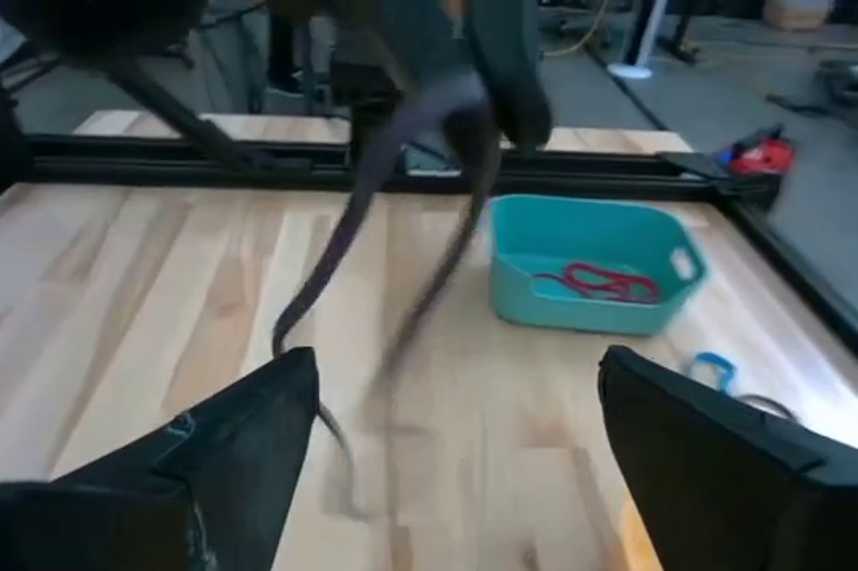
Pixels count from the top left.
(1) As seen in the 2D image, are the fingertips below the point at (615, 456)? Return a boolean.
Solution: false
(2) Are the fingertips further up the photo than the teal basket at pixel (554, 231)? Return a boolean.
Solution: false
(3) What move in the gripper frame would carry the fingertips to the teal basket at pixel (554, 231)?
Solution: right by 10.5 cm / down by 5.9 cm / forward by 33.6 cm
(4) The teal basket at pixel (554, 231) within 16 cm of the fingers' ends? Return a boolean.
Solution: false
